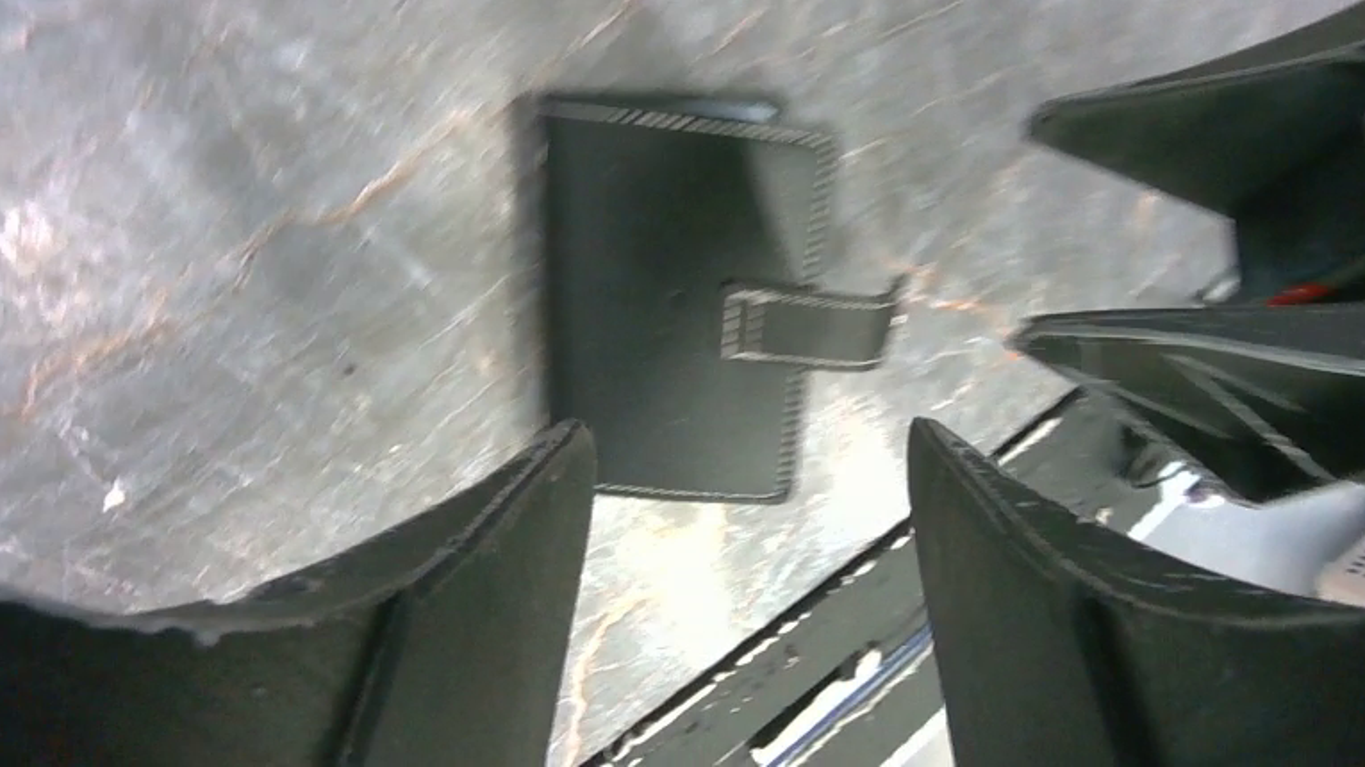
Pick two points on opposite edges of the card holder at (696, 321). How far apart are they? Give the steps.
True size ≈ 11.8 cm
Edge pixels: (719, 98), (719, 500)
Size in the image = 500 - 98 = 402 px
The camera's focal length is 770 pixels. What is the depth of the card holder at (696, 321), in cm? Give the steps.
Depth = focal length * true size / size in the image = 770 * 11.8 / 402 = 22.6 cm
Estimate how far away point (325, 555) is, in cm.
19.9
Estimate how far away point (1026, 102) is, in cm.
30.5
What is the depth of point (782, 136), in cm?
20.3
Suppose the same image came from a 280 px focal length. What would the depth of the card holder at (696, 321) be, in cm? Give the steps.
Depth = focal length * true size / size in the image = 280 * 11.8 / 402 = 8.2 cm
